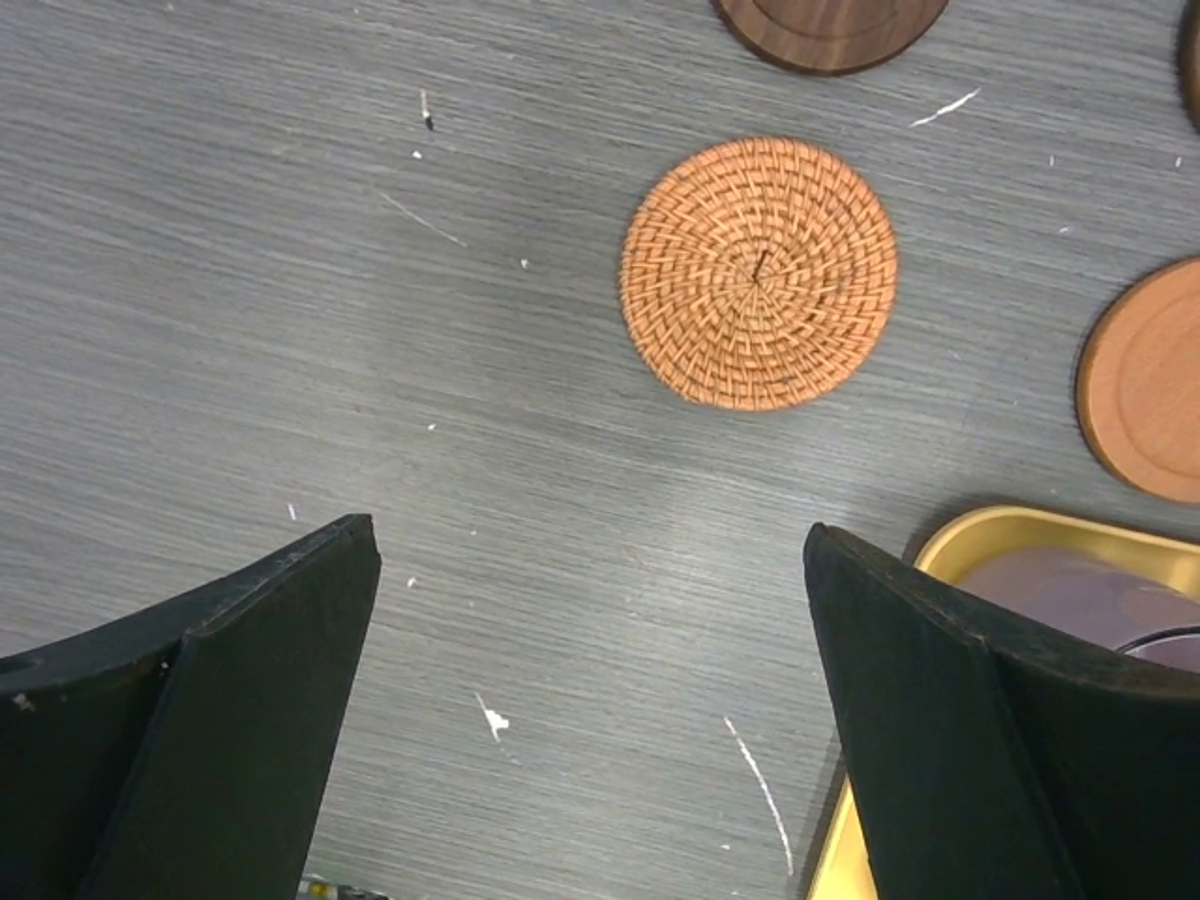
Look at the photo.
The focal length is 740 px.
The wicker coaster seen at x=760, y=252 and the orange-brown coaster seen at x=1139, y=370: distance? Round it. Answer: Roughly 0.14 m.
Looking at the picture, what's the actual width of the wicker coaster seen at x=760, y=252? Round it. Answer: 0.10 m, roughly.
